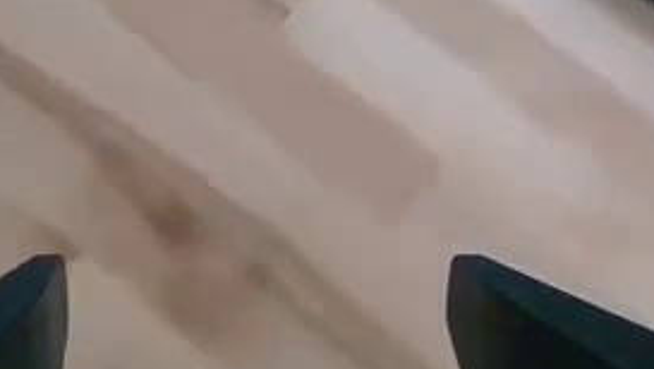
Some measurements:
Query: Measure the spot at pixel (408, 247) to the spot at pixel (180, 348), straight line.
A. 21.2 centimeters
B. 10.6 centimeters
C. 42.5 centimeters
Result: B
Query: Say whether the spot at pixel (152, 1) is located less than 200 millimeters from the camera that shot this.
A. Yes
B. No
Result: B
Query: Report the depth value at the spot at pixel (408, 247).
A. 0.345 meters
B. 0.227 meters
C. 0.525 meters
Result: A
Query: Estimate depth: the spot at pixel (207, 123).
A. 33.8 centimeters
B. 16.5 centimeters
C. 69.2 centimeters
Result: A
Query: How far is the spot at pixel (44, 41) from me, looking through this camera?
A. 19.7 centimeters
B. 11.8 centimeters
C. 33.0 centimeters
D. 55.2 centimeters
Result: C
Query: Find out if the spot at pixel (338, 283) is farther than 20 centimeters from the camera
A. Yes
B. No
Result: A
